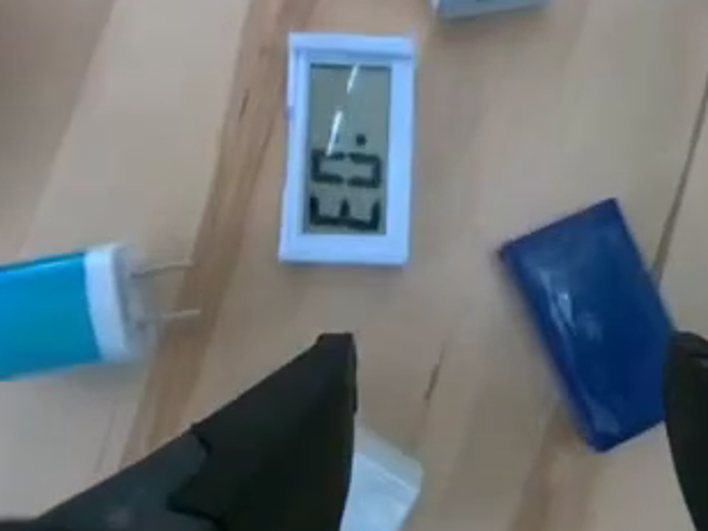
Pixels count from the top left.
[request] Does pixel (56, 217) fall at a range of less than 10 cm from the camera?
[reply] no
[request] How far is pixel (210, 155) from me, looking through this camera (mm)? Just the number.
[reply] 216
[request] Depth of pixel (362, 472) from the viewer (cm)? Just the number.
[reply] 18.3
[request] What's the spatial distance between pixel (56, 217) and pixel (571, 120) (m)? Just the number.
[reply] 0.149
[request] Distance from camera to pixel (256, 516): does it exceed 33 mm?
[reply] yes
